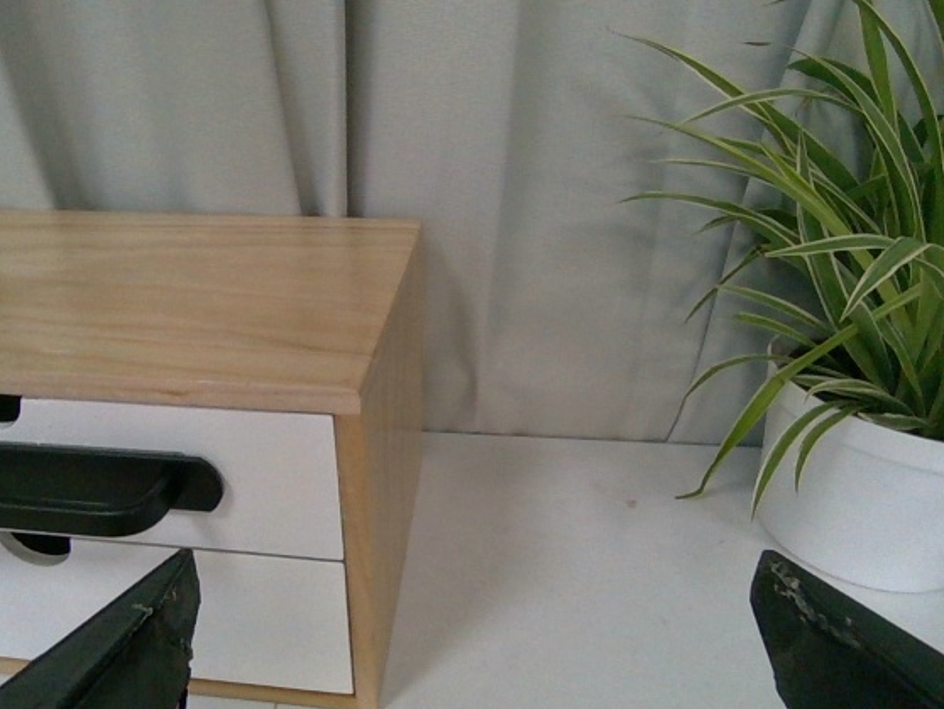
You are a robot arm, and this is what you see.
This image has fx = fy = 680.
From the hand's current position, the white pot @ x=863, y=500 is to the right.
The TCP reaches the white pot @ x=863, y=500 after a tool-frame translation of 28.9 cm to the right, 19.6 cm down and 27.4 cm forward.
